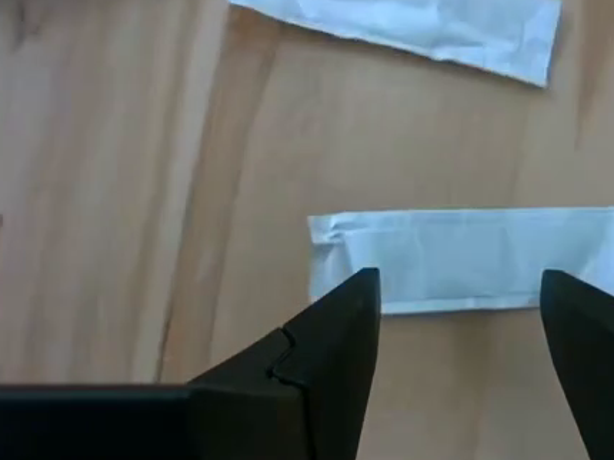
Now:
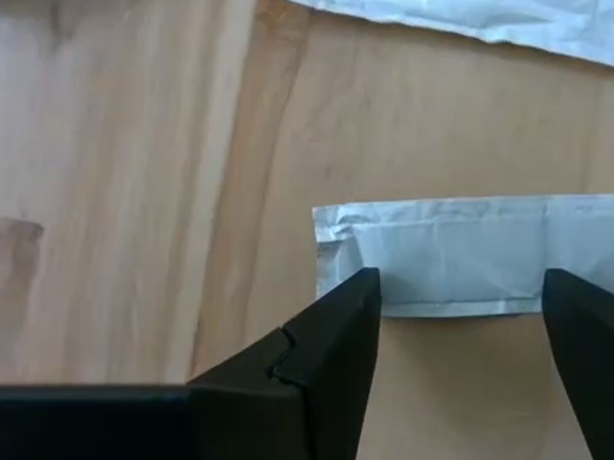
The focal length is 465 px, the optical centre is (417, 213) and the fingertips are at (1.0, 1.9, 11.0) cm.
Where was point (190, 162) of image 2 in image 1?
[163, 156]
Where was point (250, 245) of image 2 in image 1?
[222, 235]
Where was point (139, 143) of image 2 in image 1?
[109, 137]
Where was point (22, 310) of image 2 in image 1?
out of view
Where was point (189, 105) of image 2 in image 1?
[161, 103]
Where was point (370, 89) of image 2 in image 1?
[333, 97]
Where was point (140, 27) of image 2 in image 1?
[112, 28]
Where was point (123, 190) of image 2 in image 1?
[92, 182]
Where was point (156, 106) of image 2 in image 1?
[127, 102]
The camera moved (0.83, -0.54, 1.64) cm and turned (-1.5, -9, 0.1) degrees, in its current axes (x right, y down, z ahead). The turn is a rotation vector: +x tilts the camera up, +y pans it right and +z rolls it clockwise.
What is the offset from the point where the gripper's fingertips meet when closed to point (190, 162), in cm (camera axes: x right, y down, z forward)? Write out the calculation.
Same point in image 1: (163, 156)
Lens distortion: small
With the camera's turn undone = (163, 156) rotated by (1.5, 9, -0.1) degrees = (250, 148)
Parallax in x = 250 - 190 = 60 px
Pixels from centre = 250 - 417 = -167 px
Depth = (focal length · move right - pixels from centre · move ahead) / parallax = (465 · 0.83 - (-167) · 1.64) / 60 = (385.95 - (-273.88)) / 60 = 659.83 / 60 = 11.0 cm
Right of the camera = (x - centre x) · depth / focal length = (190 - 417) · 11.0 / 465 = -5.4 cm
Down from the camera = (y - centre y) · depth / focal length = (162 - 213) · 11.0 / 465 = -1.2 cm
From the fingertips = (right, down, depth) - fingertips = (-5.4, -1.2, 11.0) - (1.0, 1.9, 11.0) = (-6.4, -3.1, 0.0) cm
Between the fingers? no
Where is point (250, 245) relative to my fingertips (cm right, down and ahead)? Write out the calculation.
Same point in image 1: (222, 235)
Lens distortion: small
With the camera's turn undone = (222, 235) rotated by (1.5, 9, -0.1) degrees = (303, 222)
Parallax in x = 303 - 250 = 53 px
Pixels from centre = 303 - 417 = -114 px
Depth = (focal length · move right - pixels from centre · move ahead) / parallax = (465 · 0.83 - (-114) · 1.64) / 53 = (385.95 - (-186.96)) / 53 = 572.91 / 53 = 10.8 cm
Right of the camera = (x - centre x) · depth / focal length = (250 - 417) · 10.8 / 465 = -3.9 cm
Down from the camera = (y - centre y) · depth / focal length = (245 - 213) · 10.8 / 465 = 0.7 cm
From the fingertips = (right, down, depth) - fingertips = (-3.9, 0.7, 10.8) - (1.0, 1.9, 11.0) = (-4.9, -1.2, -0.2) cm
Between the fingers? maybe
